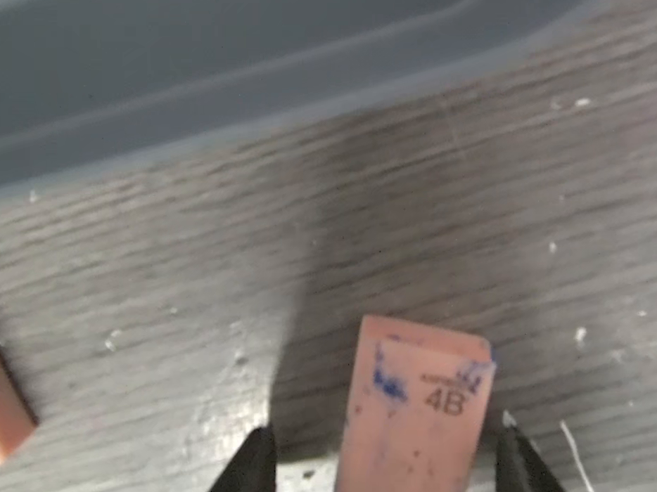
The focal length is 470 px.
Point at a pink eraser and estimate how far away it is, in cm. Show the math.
Pixel: (424, 368)
Opposite edges: (344, 434), (471, 461)
Size in the image = √((471 − 344)² + (461 − 434)²) = 130 px
True size ≈ 2.3 cm
Depth = focal length × true size / size in the image = 470 × 2.3 / 130 = 8.3 cm
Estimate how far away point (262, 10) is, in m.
0.08
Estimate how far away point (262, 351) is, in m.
0.10
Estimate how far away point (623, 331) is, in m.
0.09
